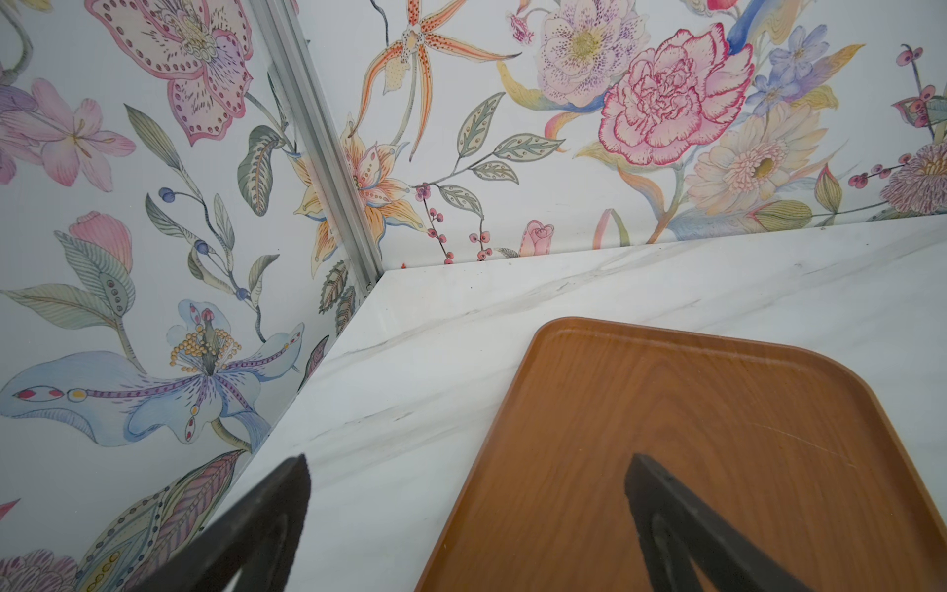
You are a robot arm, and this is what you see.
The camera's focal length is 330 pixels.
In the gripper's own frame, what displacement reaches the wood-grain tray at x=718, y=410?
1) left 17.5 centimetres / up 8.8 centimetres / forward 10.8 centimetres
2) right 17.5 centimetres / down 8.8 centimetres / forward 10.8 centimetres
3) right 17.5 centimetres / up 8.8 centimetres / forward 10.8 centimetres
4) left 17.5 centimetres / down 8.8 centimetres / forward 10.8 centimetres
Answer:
2) right 17.5 centimetres / down 8.8 centimetres / forward 10.8 centimetres
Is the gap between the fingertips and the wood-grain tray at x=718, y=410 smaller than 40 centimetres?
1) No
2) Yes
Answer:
2) Yes
